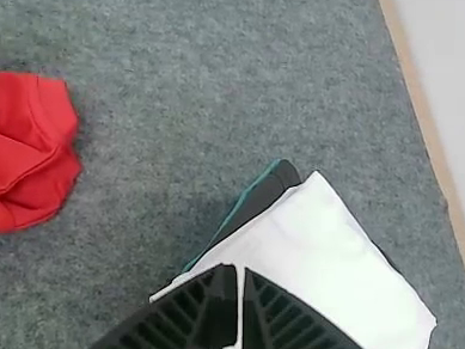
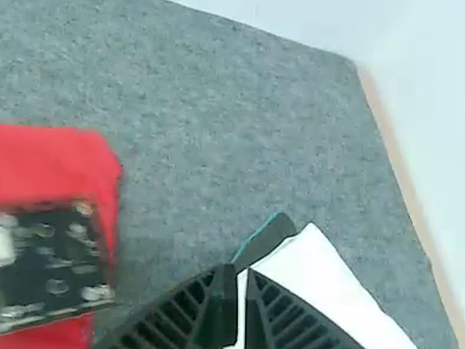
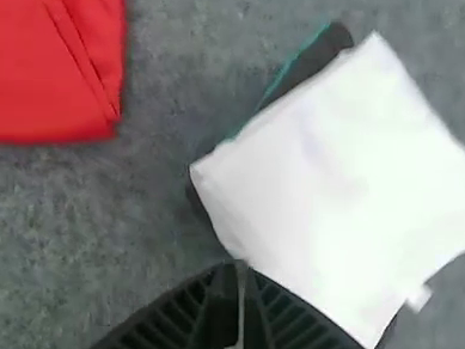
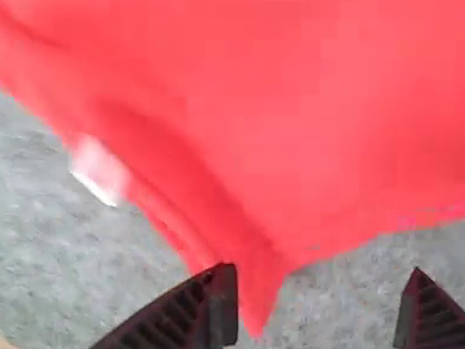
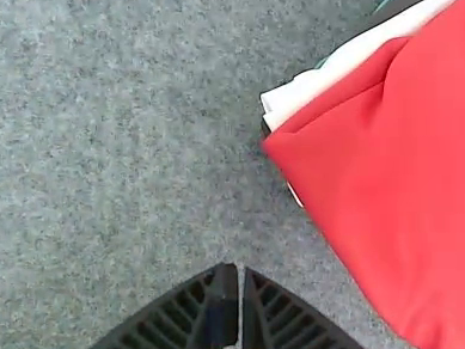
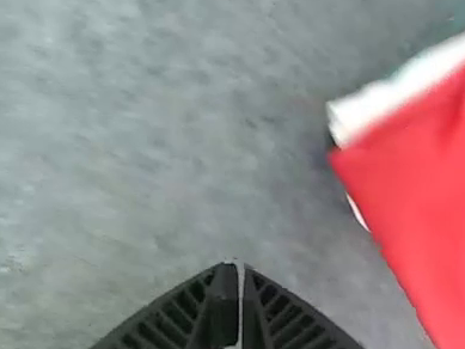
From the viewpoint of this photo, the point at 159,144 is 25.7 cm away.
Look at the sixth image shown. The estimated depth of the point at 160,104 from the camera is 25.7 cm.
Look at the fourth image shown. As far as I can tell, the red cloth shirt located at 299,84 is 18.2 cm from the camera.
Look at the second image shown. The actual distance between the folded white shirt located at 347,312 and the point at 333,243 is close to 12.8 cm.
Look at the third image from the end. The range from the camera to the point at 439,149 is 18.4 cm.
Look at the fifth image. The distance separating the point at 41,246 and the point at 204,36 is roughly 12.9 cm.
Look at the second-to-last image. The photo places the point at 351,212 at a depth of 23.9 cm.
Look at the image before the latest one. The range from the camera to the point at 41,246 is 25.4 cm.
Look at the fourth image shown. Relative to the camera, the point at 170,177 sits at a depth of 20.5 cm.
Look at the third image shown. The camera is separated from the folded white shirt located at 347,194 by 31.3 cm.
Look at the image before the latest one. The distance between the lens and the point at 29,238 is 25.3 cm.
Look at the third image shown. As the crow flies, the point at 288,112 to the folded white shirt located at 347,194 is 5.9 cm.
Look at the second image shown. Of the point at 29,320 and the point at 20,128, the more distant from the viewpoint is the point at 20,128.
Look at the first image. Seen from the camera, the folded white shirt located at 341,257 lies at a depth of 38.1 cm.
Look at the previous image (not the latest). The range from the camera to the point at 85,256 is 25.7 cm.
